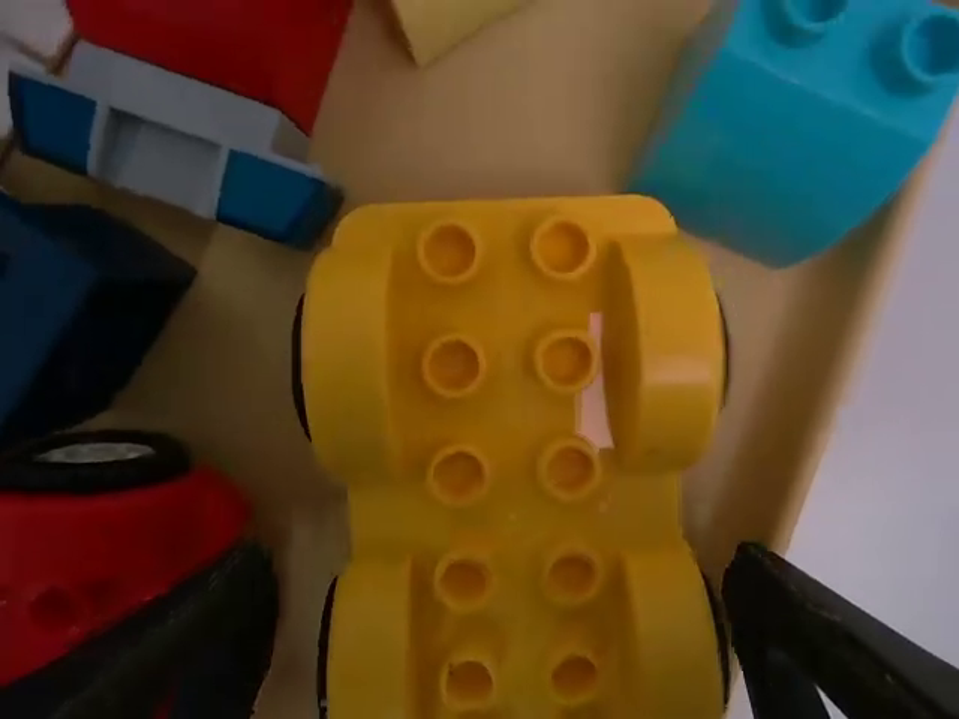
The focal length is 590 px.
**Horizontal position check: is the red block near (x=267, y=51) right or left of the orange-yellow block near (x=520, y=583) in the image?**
left

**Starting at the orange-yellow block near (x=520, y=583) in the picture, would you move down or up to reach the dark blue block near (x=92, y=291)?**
up

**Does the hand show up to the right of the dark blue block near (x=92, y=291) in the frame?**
yes

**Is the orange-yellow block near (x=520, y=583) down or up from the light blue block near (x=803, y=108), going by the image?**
down

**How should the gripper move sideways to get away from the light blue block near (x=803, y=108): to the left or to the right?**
left

